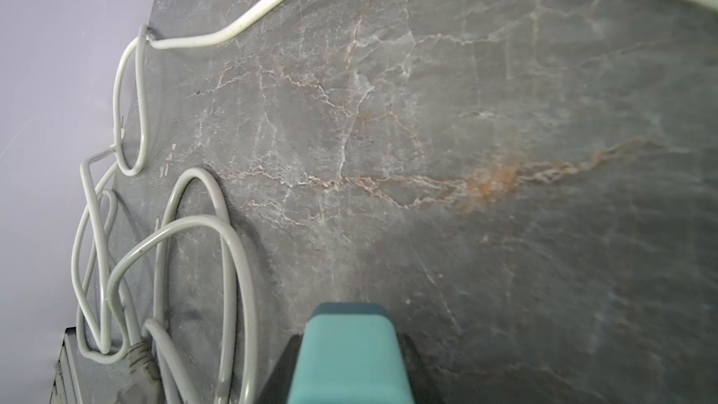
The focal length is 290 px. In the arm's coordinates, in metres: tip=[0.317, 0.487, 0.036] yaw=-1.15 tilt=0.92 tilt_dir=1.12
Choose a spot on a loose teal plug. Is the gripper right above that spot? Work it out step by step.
Loose teal plug: pixel (349, 379)
Where the gripper would land: (343, 352)
Error right in the image ≈ 0.025 m
Error up in the image ≈ 0.006 m (measured in the arm's xy plane; from this camera angle, the point appears below the landing spot)
Image right, in the arm's axes = (cos(yaw), sin(yaw)) = (cos(-1.15), sin(-1.15)) = (0.408, -0.913)
Image up, in the arm's axes = (-sin(yaw), cos(yaw)) = (0.913, 0.408)
Move = error right × image right + error up × image up = 0.025 × (0.408, -0.913) + 0.006 × (0.913, 0.408) = (0.016, -0.020) m
New position = tip + move = (0.317, 0.487) + (0.016, -0.020) = (0.333, 0.467) m
Distance to move = √(0.016² + (-0.020)²) = 0.026 m
Lined up (within 0.02 m)? 0.026 ≥ 0.02, so no
